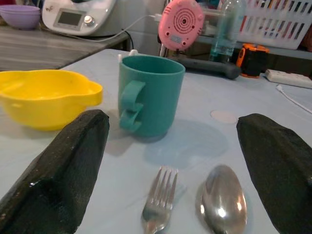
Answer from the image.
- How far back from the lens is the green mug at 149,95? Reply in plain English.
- 22.6 cm, roughly.
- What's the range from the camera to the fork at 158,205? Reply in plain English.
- About 17.1 cm from the camera.
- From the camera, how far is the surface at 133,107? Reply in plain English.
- 21.3 cm or so.
